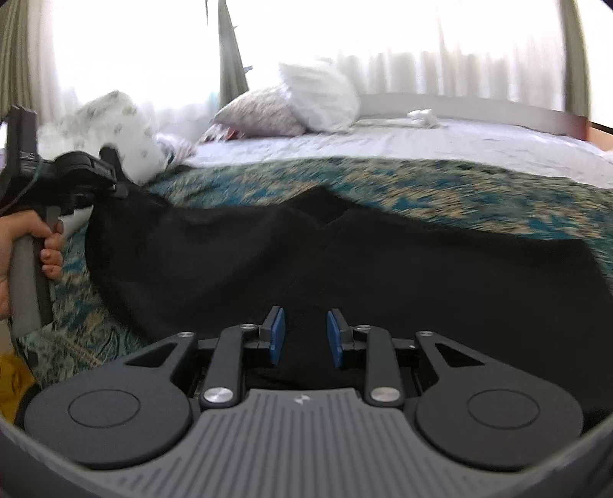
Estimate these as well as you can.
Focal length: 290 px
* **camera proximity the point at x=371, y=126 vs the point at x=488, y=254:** point at x=488, y=254
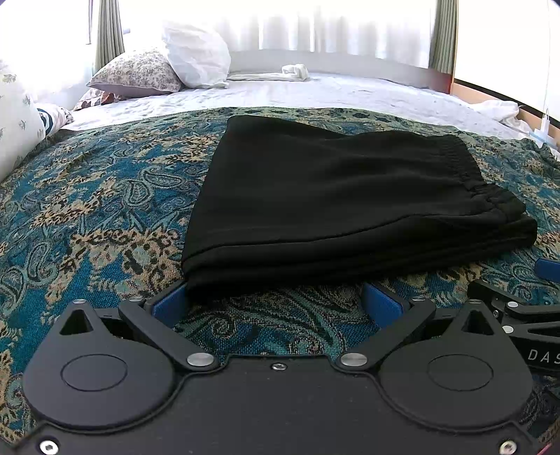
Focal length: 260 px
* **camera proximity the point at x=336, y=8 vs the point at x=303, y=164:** point at x=303, y=164
